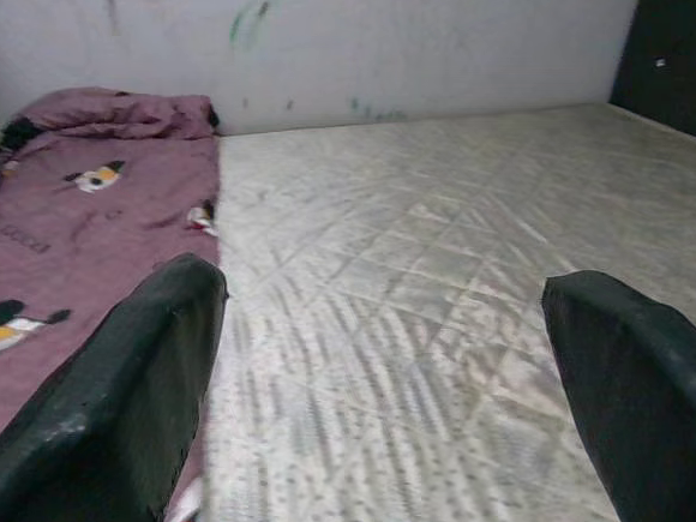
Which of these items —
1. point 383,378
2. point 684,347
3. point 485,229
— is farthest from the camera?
point 485,229

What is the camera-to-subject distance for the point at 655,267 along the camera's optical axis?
2.739 feet

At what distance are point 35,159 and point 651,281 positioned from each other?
128.6 centimetres

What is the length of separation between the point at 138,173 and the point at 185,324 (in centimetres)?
109.3

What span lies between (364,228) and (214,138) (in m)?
0.535

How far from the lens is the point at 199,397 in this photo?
90 mm

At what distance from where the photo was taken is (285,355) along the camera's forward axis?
0.661m

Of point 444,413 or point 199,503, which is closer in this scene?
point 199,503

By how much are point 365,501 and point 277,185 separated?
0.749m

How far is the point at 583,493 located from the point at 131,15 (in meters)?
1.304

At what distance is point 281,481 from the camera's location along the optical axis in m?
0.510

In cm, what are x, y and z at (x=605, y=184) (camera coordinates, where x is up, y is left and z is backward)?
(17.4, -58.4, -111.4)

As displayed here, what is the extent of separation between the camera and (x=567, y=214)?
98.8 cm

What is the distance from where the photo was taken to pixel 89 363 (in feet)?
0.207

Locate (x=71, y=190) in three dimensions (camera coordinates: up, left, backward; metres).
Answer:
(0.145, 0.568, -0.999)

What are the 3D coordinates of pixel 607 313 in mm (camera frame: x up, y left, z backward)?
(-9, -43, -81)

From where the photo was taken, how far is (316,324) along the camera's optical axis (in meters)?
0.711

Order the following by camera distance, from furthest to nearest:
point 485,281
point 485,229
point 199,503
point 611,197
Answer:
point 611,197, point 485,229, point 485,281, point 199,503

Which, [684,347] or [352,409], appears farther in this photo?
[352,409]

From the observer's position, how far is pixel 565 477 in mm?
514

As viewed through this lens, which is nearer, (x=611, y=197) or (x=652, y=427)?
(x=652, y=427)

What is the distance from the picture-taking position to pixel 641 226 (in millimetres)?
951

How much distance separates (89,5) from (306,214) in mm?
739
